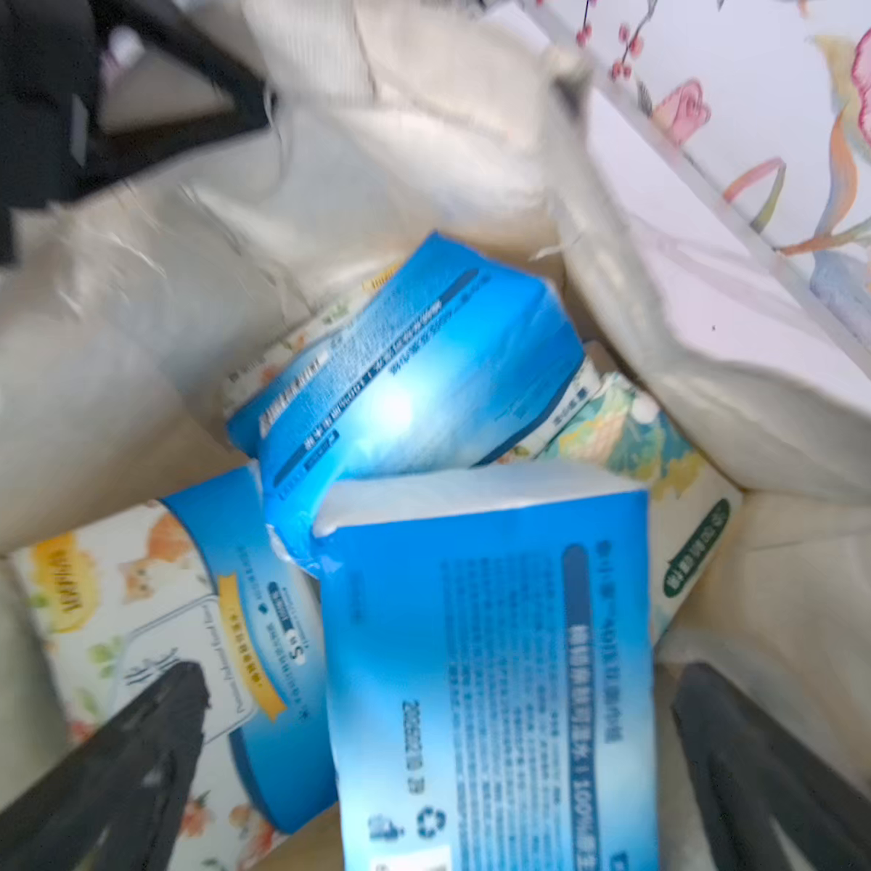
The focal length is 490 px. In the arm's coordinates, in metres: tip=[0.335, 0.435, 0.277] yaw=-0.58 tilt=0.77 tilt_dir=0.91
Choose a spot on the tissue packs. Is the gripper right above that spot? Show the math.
Tissue packs: at (482, 640)
Going straight down, the gripper lands at: (432, 667)
Offset right in the image ≈ 0.014 m
Offset up in the image ≈ 0.007 m
Image right, in the arm's axes = (cos(yaw), sin(yaw)) = (cos(-0.58), sin(-0.58)) = (0.836, -0.548)
Image up, in the arm's axes = (-sin(yaw), cos(yaw)) = (0.548, 0.836)
Move = offset right × image right + offset up × image up = 0.014 × (0.836, -0.548) + 0.007 × (0.548, 0.836) = (0.016, -0.002) m
Target = tip + move = (0.335, 0.435) + (0.016, -0.002) = (0.351, 0.433) m
Length of the move = √(0.016² + (-0.002)²) = 0.016 m
Lined up (within 0.02 m)? 0.016 < 0.02, so yes
